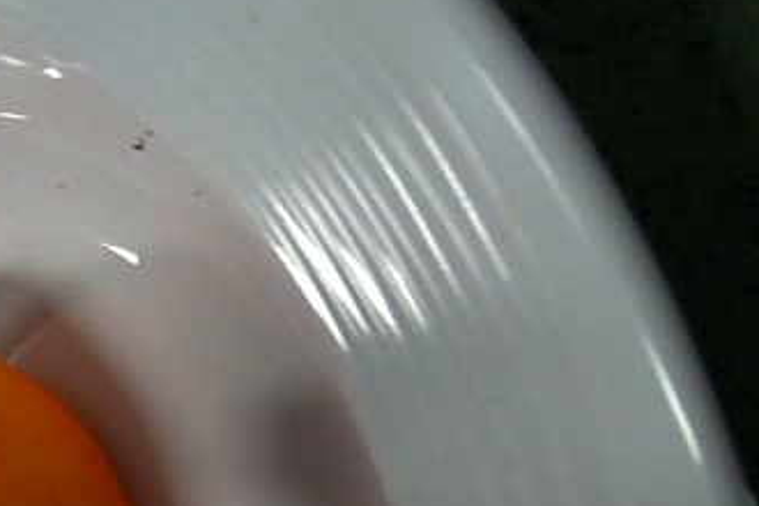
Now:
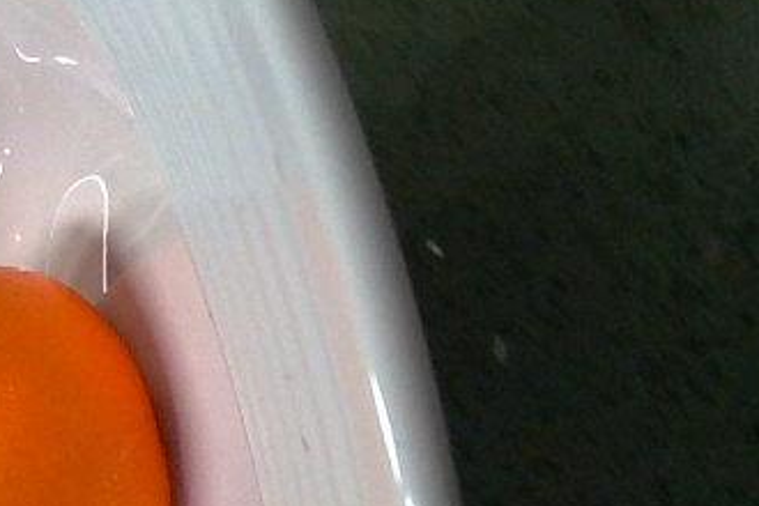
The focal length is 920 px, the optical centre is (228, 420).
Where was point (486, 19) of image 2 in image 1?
out of view
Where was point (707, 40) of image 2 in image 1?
out of view
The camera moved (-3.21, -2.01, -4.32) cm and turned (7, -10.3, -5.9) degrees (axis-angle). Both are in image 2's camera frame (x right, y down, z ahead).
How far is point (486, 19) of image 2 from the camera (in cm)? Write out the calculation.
Same point in image 1: out of view, so can't triangulate
Estimated depth ~ 16.2 cm
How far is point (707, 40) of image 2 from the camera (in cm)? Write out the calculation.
Same point in image 1: out of view, so can't triangulate
Estimated depth ~ 13.2 cm
